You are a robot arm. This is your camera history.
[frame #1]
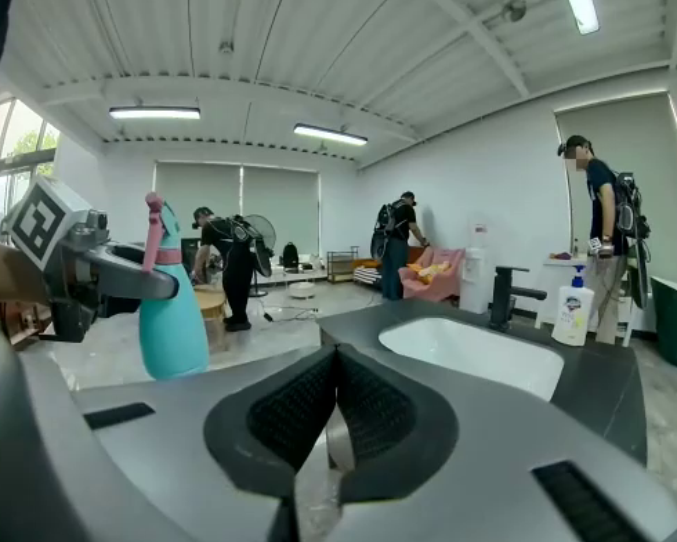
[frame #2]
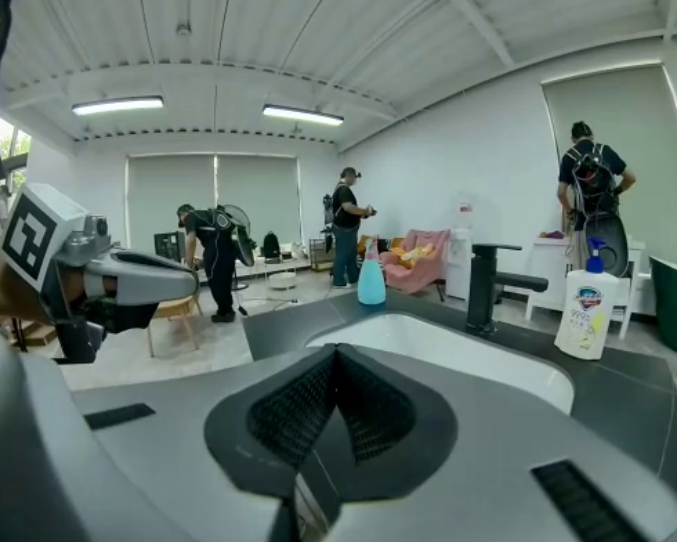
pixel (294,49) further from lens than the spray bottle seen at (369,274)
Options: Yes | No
Yes

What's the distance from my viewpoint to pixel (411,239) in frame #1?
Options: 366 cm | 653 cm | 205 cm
366 cm

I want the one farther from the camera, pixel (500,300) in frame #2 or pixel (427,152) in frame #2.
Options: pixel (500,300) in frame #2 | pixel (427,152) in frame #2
pixel (427,152) in frame #2

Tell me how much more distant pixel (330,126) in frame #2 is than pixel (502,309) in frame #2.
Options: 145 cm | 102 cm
145 cm

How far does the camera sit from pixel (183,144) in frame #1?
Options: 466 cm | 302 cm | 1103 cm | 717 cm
302 cm

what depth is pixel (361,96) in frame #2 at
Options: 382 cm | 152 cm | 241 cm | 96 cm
241 cm

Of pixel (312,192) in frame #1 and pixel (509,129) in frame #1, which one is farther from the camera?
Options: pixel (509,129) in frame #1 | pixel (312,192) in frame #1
pixel (312,192) in frame #1

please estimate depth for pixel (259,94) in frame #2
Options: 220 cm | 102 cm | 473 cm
220 cm

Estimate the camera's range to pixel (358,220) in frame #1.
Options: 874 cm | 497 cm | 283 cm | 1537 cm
497 cm

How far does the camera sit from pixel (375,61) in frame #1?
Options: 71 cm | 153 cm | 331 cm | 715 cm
153 cm

